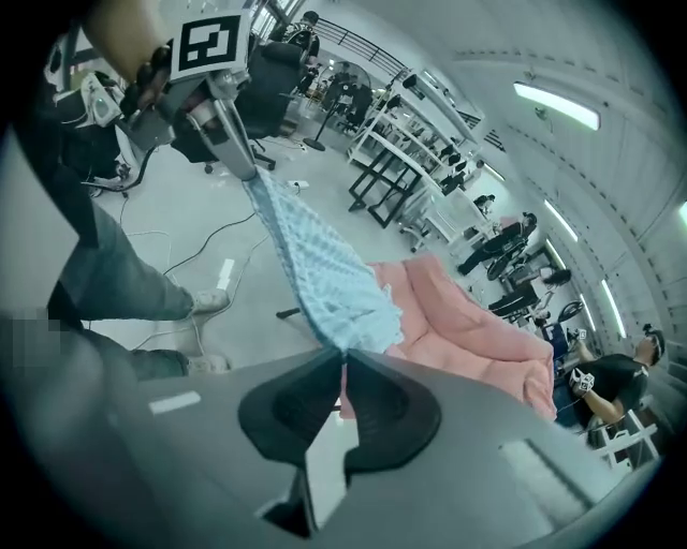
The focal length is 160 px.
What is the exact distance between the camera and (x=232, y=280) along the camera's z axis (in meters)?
0.750

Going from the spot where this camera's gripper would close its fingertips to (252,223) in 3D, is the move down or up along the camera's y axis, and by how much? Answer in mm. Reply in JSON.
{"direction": "up", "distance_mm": 369}

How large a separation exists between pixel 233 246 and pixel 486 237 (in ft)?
12.011

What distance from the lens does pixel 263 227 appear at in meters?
1.020

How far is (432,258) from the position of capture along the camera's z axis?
0.697 metres

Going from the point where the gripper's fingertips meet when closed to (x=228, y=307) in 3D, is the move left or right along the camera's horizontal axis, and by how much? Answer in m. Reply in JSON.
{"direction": "left", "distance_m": 0.590}

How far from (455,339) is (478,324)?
0.111 meters

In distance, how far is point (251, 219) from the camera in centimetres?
100.1

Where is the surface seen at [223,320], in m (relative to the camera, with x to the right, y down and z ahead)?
(-0.592, 0.240, 0.642)

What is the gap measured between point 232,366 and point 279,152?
7.075 feet

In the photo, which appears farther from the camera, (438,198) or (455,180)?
(455,180)

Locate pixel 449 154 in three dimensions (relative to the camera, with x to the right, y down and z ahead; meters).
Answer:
(1.931, -2.202, 2.411)

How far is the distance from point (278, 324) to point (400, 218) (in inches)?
80.24

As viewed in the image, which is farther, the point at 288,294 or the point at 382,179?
the point at 382,179

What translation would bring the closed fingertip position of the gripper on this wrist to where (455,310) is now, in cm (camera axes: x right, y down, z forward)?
(45.3, 11.6, 48.5)

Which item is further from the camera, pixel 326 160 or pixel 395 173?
pixel 395 173

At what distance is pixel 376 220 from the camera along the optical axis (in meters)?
1.868

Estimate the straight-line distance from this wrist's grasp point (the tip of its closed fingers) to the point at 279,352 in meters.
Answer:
0.769

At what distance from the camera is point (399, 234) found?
6.574ft

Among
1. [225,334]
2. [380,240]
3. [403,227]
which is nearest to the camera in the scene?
[225,334]

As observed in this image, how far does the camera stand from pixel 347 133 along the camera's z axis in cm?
298.1

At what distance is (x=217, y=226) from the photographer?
0.836m

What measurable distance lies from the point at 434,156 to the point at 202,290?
3.650 meters

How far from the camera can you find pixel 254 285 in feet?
2.652

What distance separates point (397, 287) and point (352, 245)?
2.622 feet

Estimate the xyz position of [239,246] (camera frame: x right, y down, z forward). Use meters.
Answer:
(-0.651, -0.143, 0.863)

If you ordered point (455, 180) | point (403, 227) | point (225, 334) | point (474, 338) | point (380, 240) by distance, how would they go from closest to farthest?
point (474, 338) < point (225, 334) < point (380, 240) < point (403, 227) < point (455, 180)
